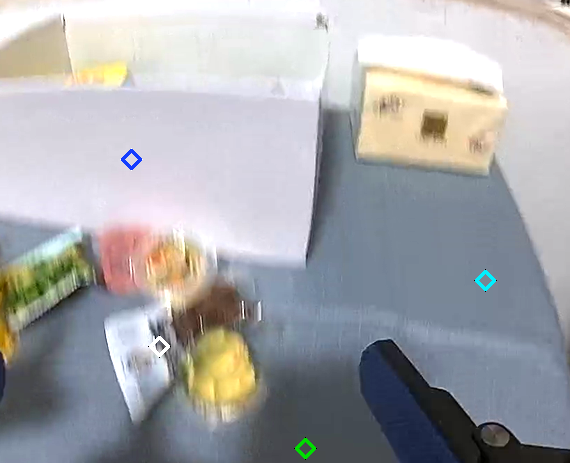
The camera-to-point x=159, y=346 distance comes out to 22 cm.
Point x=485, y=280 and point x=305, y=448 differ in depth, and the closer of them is point x=305, y=448.
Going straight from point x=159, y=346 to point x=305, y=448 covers 9 cm.
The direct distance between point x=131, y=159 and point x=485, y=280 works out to 24 cm.
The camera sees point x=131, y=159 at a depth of 23 cm.
